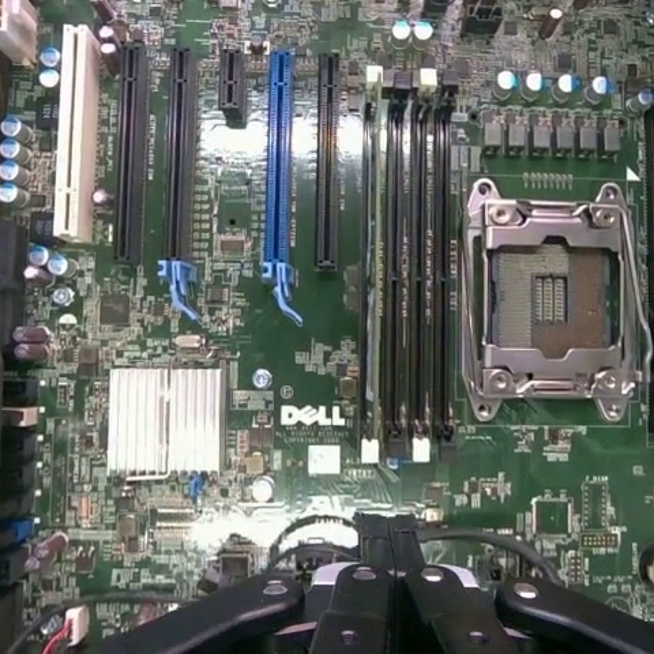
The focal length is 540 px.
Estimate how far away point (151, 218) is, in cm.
22.4
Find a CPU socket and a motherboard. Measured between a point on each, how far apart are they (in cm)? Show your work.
CPU socket: pixel (549, 293), depth: about 22.8 cm
Motherboard: pixel (371, 255), depth: about 22.6 cm
Offset in the image plane: about 7.8 cm
Depth offset = 22.8 - 22.6 = 0.2 cm
Distance = sqrt(offset in the image plane^2 + depth offset^2) = sqrt(7.8^2 + 0.2^2) = 7.8 cm
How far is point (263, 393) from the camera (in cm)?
22.2
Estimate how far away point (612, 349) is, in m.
0.224
